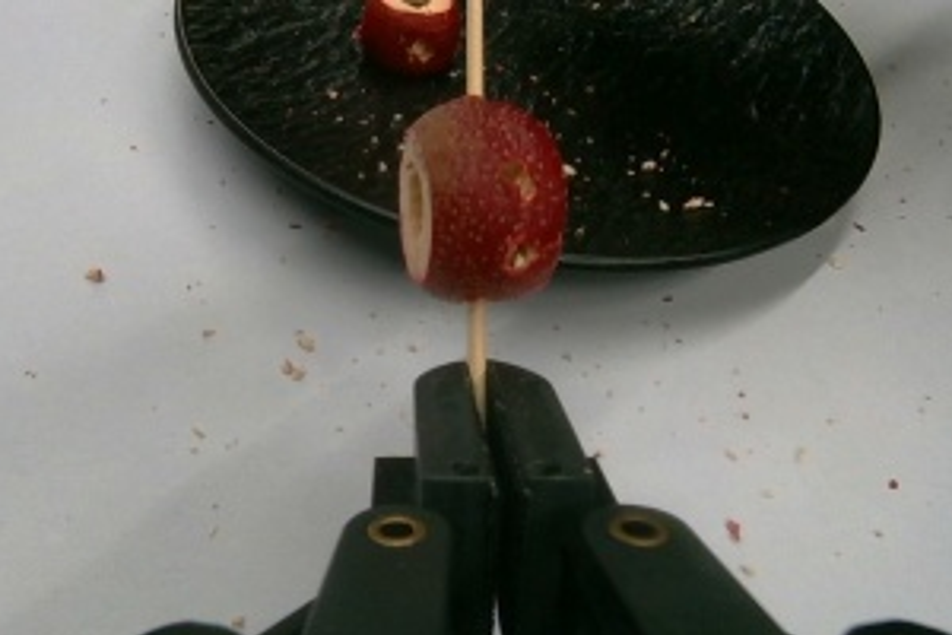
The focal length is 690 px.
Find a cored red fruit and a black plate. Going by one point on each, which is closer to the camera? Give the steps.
Cored red fruit: pixel (483, 204), depth ≈ 7.9 cm
Black plate: pixel (702, 100), depth ≈ 21.3 cm
Depths: 7.9 < 21.3
Closer: cored red fruit
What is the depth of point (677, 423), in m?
0.16
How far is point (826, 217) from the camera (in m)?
0.17
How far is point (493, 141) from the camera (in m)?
0.08
